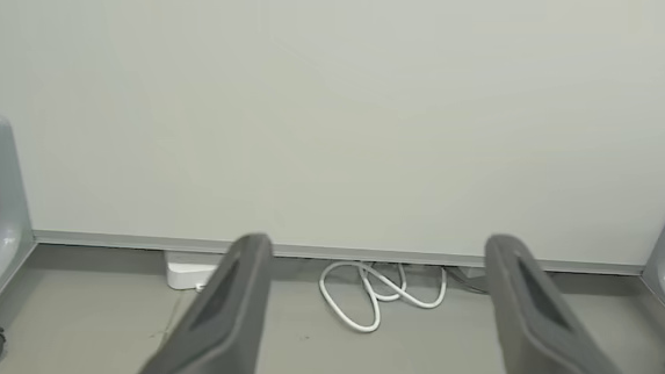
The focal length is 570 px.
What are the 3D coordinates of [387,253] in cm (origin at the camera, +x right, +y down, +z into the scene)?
(8.1, 9.9, 82.9)

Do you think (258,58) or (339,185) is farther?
(339,185)

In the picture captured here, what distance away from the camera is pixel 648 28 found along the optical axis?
66.9 centimetres

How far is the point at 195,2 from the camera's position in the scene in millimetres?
657

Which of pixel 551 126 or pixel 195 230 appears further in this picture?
pixel 195 230

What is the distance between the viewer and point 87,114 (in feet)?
2.359

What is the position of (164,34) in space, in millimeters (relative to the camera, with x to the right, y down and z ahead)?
(-188, -172, 673)

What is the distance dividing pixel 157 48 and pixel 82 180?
20.9 centimetres

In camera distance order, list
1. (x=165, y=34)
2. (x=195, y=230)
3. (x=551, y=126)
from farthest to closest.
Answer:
1. (x=195, y=230)
2. (x=551, y=126)
3. (x=165, y=34)

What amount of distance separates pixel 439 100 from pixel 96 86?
0.411 meters

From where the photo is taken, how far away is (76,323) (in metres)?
0.757

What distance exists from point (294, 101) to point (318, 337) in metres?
0.316

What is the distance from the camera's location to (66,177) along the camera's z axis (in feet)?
2.499

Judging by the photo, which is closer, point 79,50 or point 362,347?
point 79,50

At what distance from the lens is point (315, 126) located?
73.1cm

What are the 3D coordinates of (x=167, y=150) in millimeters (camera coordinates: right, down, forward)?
(-206, -45, 745)

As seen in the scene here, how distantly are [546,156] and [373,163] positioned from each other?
23.9cm

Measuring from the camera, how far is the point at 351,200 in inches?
30.88

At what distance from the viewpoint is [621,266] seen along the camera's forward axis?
856 millimetres

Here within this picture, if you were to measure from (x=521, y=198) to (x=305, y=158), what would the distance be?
0.310 m

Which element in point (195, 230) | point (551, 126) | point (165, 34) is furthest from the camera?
point (195, 230)

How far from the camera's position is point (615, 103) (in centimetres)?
71.8

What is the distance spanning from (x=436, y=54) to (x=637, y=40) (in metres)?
0.255
